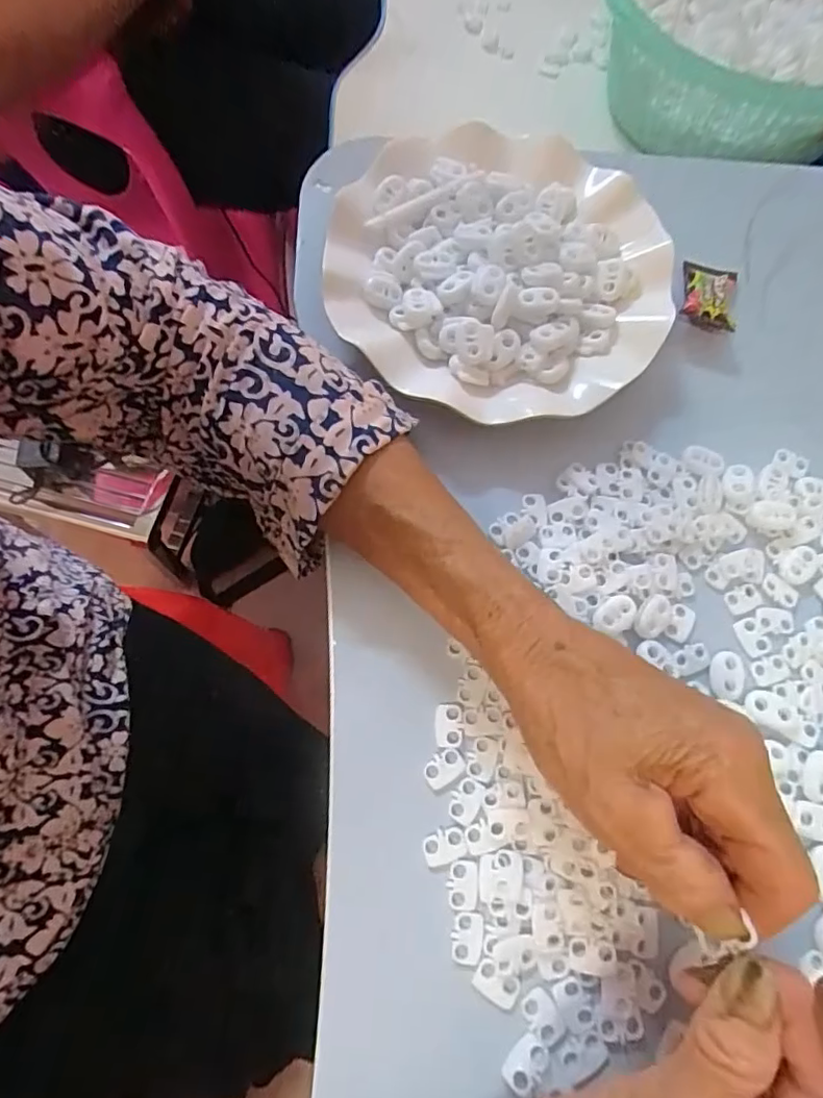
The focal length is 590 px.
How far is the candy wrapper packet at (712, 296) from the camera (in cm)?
33.4
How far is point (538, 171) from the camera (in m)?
0.307
